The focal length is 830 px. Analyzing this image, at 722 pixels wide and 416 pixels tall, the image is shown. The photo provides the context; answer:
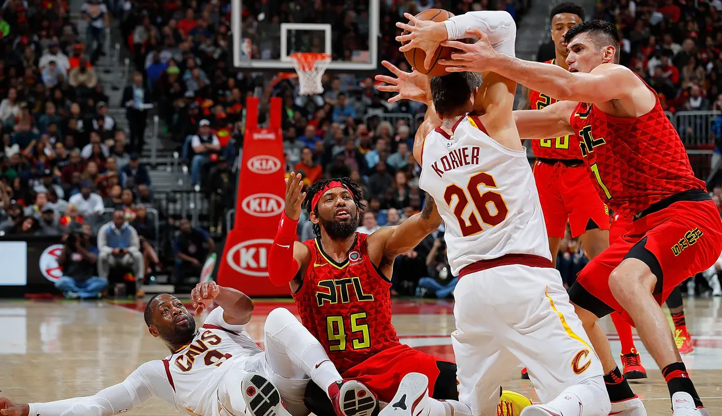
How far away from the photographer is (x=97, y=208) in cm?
1650

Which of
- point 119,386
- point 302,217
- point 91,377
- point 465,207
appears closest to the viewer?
point 465,207

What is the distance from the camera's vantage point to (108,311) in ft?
41.3

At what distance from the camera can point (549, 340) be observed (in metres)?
3.63

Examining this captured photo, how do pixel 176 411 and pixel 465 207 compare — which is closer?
pixel 465 207

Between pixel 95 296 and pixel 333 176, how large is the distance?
491 cm

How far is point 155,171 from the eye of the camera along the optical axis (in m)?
19.3

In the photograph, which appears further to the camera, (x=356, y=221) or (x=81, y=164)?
(x=81, y=164)

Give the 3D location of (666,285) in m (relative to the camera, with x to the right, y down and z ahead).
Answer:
(1.65, 0.42, 4.46)

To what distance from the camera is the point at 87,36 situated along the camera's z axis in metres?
21.2

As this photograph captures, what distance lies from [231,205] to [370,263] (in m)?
12.2

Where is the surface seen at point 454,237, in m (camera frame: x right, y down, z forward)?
(0.45, 0.14, 4.00)

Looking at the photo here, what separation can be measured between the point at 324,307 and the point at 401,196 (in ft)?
38.2

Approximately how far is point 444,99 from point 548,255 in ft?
2.98

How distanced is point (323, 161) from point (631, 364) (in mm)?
11524

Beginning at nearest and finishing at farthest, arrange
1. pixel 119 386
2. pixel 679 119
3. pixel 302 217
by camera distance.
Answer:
1. pixel 119 386
2. pixel 302 217
3. pixel 679 119

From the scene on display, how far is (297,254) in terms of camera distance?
16.5 feet

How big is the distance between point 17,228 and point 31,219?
0.30 meters

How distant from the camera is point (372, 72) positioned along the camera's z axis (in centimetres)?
1419

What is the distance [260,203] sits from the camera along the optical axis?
43.7 ft

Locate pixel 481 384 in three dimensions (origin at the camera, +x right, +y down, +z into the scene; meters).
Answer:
(0.57, 0.83, 3.88)

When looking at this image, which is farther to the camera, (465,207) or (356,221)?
(356,221)

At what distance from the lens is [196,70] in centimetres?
1992
